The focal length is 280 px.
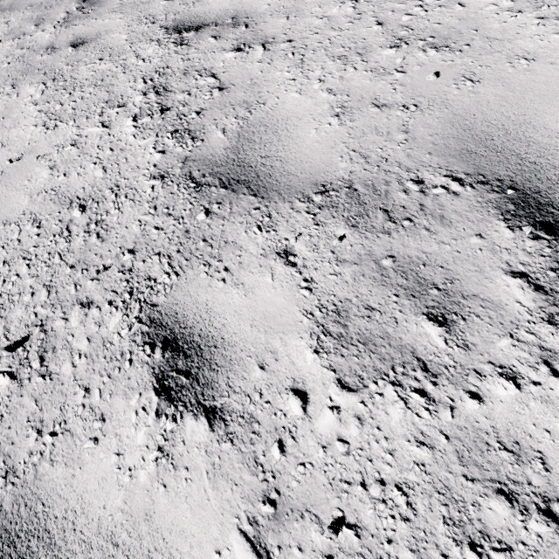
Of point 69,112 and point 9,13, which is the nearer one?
point 69,112

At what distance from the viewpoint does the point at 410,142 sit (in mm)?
1685

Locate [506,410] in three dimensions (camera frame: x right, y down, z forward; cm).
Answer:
(87, 50, 107)

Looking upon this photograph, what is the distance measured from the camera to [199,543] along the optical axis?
42.1 inches

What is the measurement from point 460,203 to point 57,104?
3482 mm

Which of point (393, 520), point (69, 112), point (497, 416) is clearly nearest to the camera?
point (393, 520)

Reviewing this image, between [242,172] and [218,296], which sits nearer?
[218,296]

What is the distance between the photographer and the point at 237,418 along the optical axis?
1.23 m

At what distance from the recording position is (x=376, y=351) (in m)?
1.24

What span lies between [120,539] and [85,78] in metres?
3.64

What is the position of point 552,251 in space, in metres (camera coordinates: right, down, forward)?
(1.25, -0.13, 1.28)

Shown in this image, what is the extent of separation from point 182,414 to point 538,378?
4.87 ft

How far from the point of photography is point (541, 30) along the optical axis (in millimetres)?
1883

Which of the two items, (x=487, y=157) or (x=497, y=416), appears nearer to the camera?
(x=497, y=416)

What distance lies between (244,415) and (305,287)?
655 millimetres

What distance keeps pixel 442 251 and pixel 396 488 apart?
40.8 inches

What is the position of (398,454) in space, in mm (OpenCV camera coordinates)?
(459, 674, 1075)

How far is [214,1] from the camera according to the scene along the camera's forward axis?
3.00m

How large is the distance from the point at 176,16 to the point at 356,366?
394cm

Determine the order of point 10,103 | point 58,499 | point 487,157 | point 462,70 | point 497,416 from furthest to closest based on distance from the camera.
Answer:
1. point 10,103
2. point 462,70
3. point 487,157
4. point 58,499
5. point 497,416

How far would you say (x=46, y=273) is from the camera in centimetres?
177

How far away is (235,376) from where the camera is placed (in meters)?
1.31

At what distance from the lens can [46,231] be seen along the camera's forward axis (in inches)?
76.1
